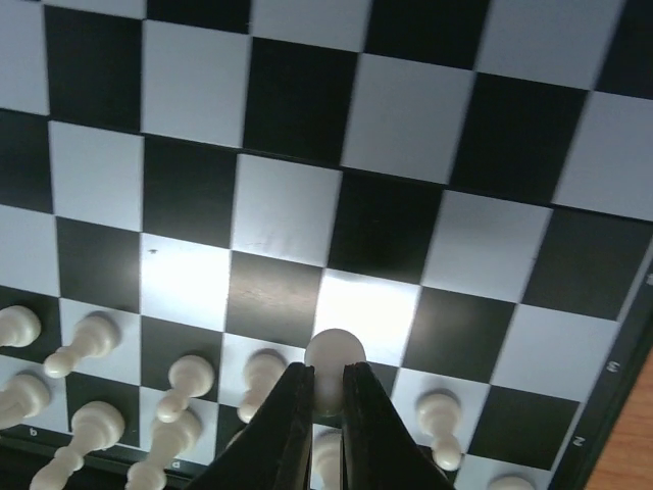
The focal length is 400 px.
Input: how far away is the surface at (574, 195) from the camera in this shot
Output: The depth is 0.115m.
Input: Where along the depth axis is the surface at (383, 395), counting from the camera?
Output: Close to 0.074m.
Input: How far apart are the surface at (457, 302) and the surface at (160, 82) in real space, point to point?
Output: Looks like 0.114m.
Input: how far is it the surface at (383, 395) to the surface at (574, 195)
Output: ~0.085m
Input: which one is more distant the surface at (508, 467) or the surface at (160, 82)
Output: Farther: the surface at (508, 467)
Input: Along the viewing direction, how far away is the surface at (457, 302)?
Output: It's roughly 0.129m from the lens.
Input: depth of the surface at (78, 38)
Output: 0.117m or so.
